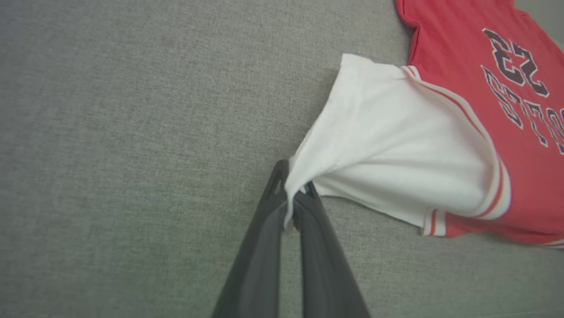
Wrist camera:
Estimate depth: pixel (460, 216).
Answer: 0.135 m
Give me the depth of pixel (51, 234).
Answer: 0.092 m
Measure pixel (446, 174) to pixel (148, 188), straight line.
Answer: 0.163 m
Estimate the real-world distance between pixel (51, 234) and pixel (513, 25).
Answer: 0.472 m
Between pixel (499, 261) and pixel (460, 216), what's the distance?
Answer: 0.051 m
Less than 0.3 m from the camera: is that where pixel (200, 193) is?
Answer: yes
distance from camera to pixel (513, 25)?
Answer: 0.253 m
